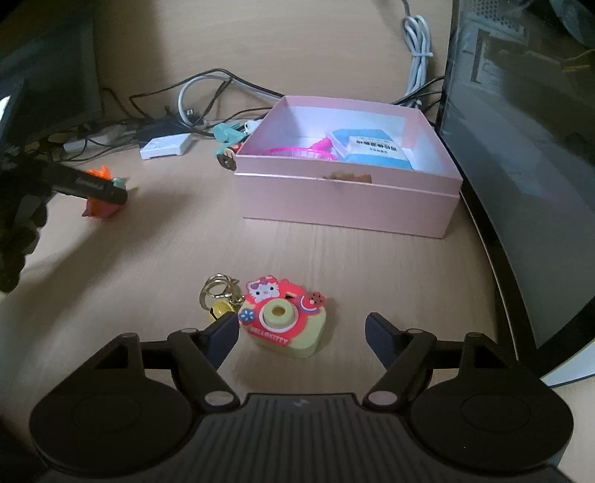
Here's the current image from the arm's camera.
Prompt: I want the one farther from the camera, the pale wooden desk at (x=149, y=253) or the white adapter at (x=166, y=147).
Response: the white adapter

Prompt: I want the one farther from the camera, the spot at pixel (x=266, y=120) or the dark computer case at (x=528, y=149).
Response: the spot at pixel (x=266, y=120)

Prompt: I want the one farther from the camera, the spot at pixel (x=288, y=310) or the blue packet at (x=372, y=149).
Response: the blue packet at (x=372, y=149)

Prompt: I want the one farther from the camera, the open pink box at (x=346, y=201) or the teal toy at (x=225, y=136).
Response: the teal toy

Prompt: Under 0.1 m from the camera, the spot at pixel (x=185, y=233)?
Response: no

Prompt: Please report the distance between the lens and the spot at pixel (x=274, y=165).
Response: 22.1 cm

